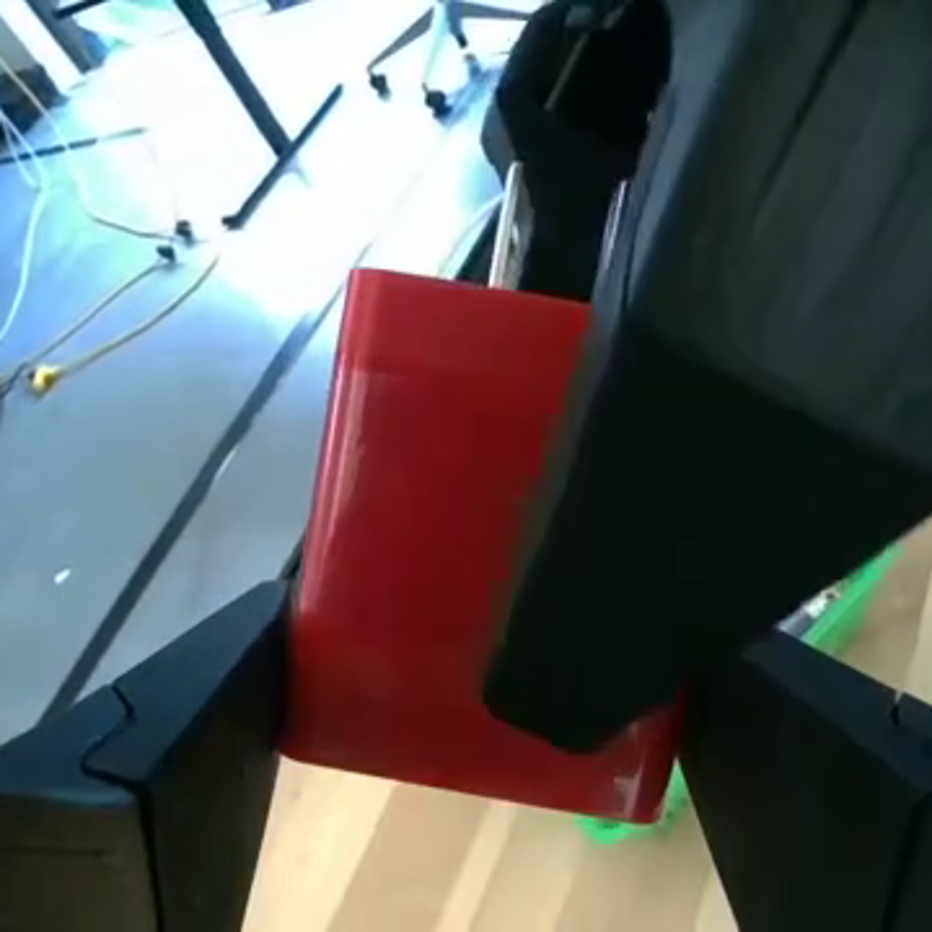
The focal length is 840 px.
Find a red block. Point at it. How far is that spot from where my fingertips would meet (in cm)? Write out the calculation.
Where the fingertips would meet: pixel (471, 620), depth ≈ 11.0 cm
Red block: pixel (456, 350), depth ≈ 8.9 cm
Ahead = object depth - fingertip depth = 8.9 - 11.0 = -2.1 cm
Right of the fingertips ≈ -0.3 cm
Down from the fingertips ≈ -3.2 cm
Total distance = sqrt(ahead^2 + right^2 + down^2) = sqrt((-2.1)^2 + (-0.3)^2 + (-3.2)^2) = 3.8 cm
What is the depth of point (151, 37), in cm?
418.3
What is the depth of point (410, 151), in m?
2.62
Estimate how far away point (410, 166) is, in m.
2.56
